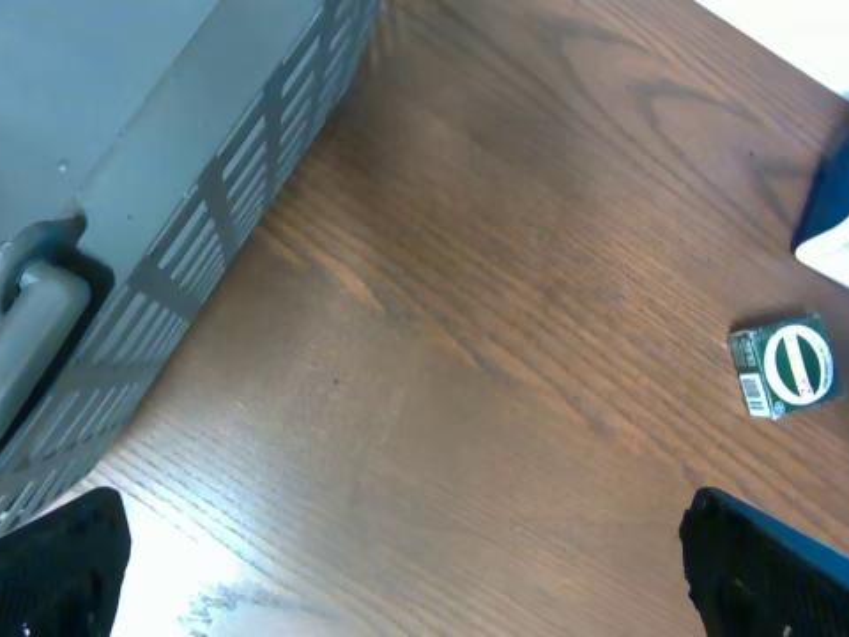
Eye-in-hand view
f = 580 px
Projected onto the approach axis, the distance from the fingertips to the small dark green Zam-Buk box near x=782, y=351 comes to 28.5 cm.
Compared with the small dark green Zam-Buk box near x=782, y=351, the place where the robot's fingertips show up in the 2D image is lower.
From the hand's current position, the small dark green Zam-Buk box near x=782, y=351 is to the right.
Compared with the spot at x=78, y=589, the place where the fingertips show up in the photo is higher.
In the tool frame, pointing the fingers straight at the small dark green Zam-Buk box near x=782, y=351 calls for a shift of 27.2 cm to the right and 12.7 cm down.
